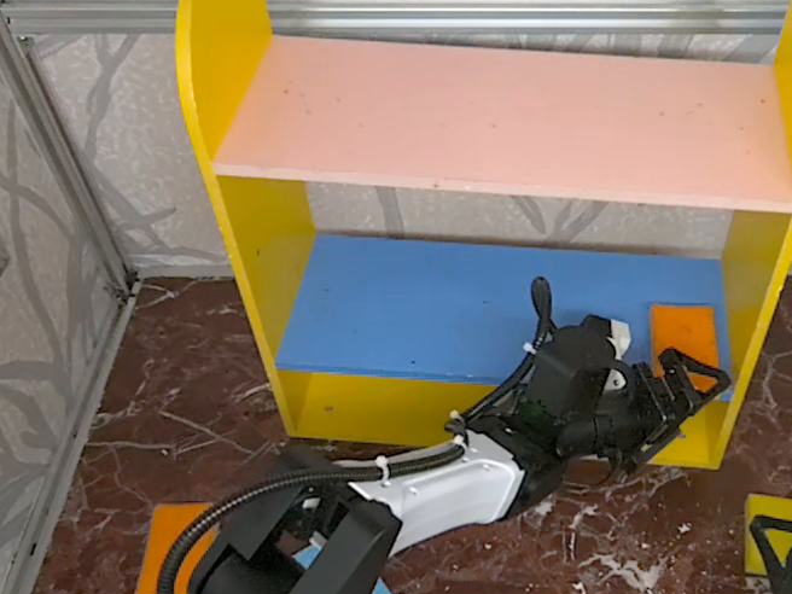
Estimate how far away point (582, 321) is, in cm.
91.0
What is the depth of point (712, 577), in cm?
95.5
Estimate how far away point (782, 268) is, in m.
0.784
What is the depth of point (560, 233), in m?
1.237
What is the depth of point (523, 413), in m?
0.772
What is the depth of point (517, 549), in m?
0.973
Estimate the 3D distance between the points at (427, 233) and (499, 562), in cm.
48.5
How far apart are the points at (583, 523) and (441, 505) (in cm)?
39.7
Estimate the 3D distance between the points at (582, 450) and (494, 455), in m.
0.129
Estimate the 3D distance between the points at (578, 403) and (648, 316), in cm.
26.4
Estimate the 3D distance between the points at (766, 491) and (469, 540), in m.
0.345
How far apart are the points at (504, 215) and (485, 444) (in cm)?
56.4
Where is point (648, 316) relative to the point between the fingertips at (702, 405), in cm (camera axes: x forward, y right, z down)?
8.7, -4.0, -9.3
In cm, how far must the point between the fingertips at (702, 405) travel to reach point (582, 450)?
16.9
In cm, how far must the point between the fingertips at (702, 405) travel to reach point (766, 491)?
18.7
